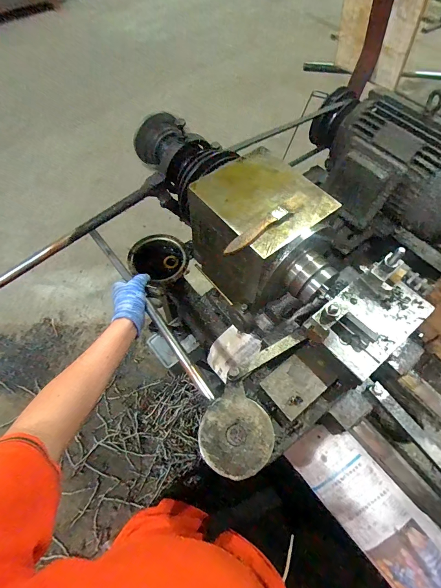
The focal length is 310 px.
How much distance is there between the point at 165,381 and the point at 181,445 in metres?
0.272

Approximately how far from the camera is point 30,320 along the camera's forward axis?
1.671 metres

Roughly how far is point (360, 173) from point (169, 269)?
0.445 metres

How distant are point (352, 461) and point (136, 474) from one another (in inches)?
35.96

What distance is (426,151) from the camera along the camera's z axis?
552mm

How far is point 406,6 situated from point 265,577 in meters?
1.075

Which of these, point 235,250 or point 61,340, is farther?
point 61,340

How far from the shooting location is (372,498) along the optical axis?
501 mm

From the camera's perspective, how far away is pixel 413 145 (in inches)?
22.19

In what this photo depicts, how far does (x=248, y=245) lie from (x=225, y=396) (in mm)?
218

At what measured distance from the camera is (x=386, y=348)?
1.472 feet

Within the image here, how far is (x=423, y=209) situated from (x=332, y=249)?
18.3 centimetres

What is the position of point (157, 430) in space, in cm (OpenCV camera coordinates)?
(-24.5, 52.8, 119.2)

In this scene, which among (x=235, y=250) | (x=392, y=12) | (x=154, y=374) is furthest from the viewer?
(x=154, y=374)

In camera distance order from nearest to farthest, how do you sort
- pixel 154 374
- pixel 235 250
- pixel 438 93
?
1. pixel 235 250
2. pixel 438 93
3. pixel 154 374

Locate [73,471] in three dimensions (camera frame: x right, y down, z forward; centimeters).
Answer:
(-54.5, 65.9, 114.7)

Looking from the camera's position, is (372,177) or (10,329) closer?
(372,177)

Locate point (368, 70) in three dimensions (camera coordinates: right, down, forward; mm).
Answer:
(380, -573, 794)

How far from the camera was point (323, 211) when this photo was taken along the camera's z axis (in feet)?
1.454

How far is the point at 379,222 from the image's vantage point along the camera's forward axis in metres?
0.673

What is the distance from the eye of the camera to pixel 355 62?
801 millimetres

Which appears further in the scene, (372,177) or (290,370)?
(372,177)

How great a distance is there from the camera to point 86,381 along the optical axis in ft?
1.398
